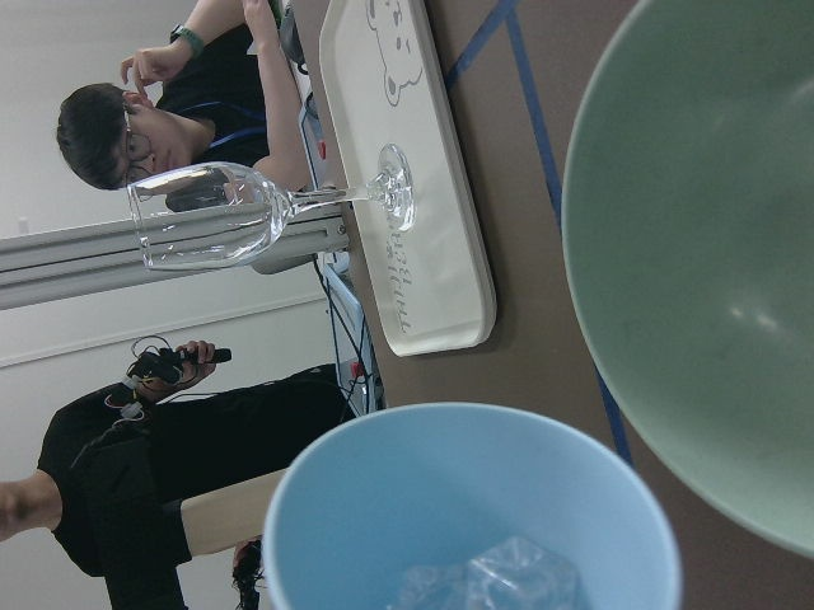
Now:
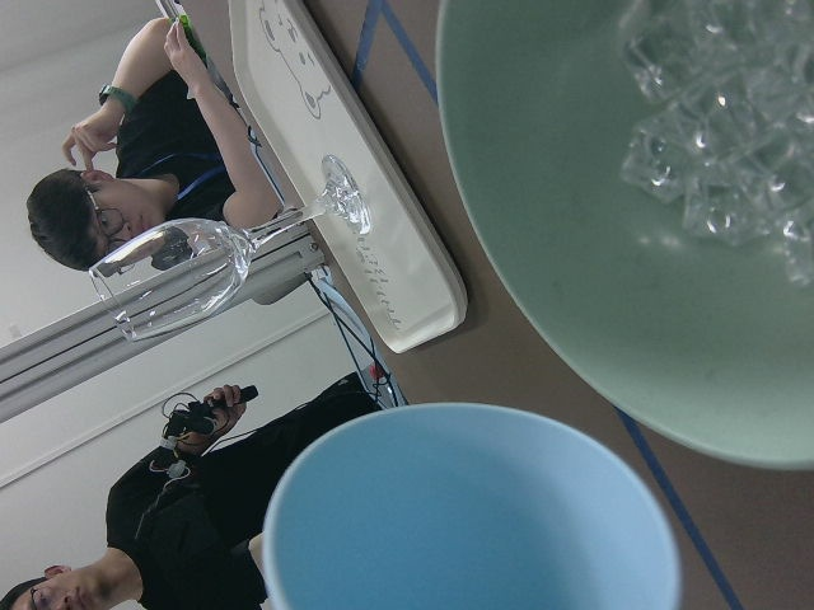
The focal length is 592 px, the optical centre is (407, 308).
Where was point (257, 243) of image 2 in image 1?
[297, 209]
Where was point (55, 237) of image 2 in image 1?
[78, 145]
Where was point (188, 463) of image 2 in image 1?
[144, 407]
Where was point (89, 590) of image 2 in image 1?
[6, 506]
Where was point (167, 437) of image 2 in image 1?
[130, 376]
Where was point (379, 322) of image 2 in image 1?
[387, 320]
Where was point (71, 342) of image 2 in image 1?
[79, 252]
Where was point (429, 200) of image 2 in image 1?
[488, 214]
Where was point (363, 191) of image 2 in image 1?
[416, 188]
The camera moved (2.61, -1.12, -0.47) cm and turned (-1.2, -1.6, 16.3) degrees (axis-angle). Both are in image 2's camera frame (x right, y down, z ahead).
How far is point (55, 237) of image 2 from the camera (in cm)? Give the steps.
In image 1: (78, 145)
Lens distortion: small
Corrected for the turn = (78, 145) rotated by (1.2, 1.6, -16.3) degrees = (64, 230)
Shift in x = 64 - 55 = 9 px, too small to triangulate
Estimated depth: about 116.9 cm
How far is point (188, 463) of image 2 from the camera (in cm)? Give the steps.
In image 1: (144, 407)
Lens distortion: small
Corrected for the turn = (144, 407) rotated by (1.2, 1.6, -16.3) degrees = (200, 460)
Shift in x = 200 - 188 = 12 px
Pixels from centre = 200 - 407 = -207 px
Depth = (focal length * move right - pixels from centre * move ahead) / shift = (592 * 2.61 - (-207) * (-0.47)) / 12 = (1545.12 - 97.29) / 12 = 1447.83 / 12 = 120.7 cm
